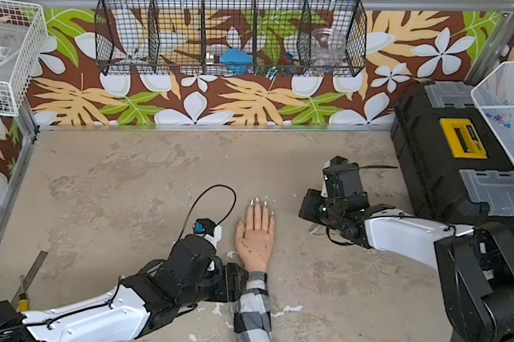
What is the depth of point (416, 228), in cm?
61.9
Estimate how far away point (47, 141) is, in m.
1.24
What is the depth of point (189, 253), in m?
0.66
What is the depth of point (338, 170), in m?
0.79
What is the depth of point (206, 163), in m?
1.16
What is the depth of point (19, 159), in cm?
121.9
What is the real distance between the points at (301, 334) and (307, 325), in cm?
2.3
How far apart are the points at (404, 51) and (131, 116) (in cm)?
74.0
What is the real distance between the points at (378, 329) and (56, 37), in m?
0.97
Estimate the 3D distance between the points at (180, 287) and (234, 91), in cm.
65.5
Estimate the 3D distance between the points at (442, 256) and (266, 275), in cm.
44.1
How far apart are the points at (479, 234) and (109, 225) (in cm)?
76.0
